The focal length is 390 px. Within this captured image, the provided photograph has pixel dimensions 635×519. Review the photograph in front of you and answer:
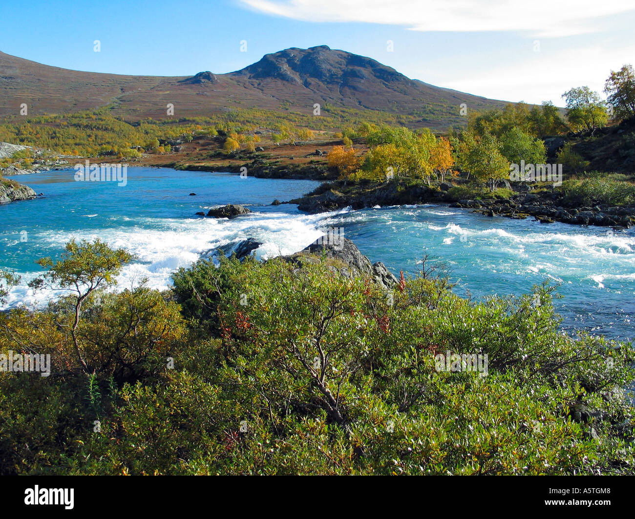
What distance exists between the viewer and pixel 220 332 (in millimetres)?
13727

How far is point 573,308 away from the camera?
21016mm

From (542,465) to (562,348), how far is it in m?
5.90

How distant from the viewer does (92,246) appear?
12359 millimetres

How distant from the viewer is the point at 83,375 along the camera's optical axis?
1172 cm

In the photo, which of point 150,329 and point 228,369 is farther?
point 150,329

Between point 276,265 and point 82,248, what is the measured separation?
6.19 meters

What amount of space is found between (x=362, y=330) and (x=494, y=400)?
3.01 meters

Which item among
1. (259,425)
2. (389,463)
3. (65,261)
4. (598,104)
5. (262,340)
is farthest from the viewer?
(598,104)

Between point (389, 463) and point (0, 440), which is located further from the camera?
point (0, 440)

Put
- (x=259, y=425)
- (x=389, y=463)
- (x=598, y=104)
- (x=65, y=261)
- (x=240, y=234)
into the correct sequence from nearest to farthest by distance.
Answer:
1. (x=389, y=463)
2. (x=259, y=425)
3. (x=65, y=261)
4. (x=240, y=234)
5. (x=598, y=104)

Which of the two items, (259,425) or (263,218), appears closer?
(259,425)

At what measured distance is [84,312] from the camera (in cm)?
1739

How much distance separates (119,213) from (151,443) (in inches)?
2042

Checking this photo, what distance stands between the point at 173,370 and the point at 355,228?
34195 mm

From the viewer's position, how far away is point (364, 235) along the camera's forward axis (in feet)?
131

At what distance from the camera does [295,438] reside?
6.64 m

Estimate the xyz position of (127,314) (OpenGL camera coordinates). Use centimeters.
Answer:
(-623, -180, -1289)

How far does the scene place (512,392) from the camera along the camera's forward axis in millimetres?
7582

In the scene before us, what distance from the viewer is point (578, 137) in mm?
77375

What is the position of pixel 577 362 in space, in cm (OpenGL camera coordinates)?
(674, -267, -1018)

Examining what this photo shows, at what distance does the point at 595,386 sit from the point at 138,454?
36.0 ft
